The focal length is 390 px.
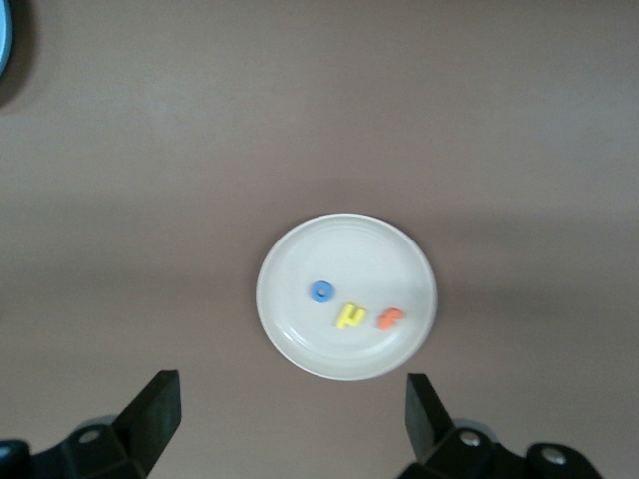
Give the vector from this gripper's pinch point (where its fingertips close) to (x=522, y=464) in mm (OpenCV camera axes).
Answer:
(63, -1, -64)

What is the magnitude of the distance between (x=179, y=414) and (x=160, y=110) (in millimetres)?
371

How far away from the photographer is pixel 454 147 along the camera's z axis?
16.16 inches

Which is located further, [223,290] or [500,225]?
[223,290]

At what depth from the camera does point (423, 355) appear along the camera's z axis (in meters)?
0.467

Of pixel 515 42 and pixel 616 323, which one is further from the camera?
pixel 616 323

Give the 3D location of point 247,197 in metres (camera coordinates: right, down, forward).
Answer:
(-0.085, -0.050, 0.440)

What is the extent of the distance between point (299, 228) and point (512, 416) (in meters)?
0.354

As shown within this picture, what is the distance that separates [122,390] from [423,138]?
0.498 metres

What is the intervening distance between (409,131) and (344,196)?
0.320 ft

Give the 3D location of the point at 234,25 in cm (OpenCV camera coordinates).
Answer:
(-9.2, -22.5, 40.0)

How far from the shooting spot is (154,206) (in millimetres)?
452

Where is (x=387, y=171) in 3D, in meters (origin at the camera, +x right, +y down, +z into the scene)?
(0.072, -0.076, 0.421)

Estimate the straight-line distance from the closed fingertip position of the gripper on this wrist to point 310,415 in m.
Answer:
0.374

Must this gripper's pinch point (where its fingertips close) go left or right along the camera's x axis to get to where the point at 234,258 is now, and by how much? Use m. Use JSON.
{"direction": "left", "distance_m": 0.093}

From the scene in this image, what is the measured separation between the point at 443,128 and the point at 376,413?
1.162 feet

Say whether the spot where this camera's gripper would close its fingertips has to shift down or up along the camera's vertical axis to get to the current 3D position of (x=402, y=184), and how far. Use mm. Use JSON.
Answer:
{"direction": "up", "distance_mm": 122}

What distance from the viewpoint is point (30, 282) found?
0.487 m

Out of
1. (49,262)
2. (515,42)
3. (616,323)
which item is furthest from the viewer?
(49,262)

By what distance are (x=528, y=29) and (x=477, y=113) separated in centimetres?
9.1

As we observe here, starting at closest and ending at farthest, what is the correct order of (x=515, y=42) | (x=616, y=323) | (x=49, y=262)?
(x=515, y=42) → (x=616, y=323) → (x=49, y=262)

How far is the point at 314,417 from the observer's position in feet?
1.637

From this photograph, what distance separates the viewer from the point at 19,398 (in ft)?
1.731

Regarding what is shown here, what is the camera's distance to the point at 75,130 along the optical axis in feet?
1.437

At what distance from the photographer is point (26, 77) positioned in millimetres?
428

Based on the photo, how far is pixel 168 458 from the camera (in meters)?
0.532

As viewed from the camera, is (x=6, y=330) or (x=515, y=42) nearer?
(x=515, y=42)
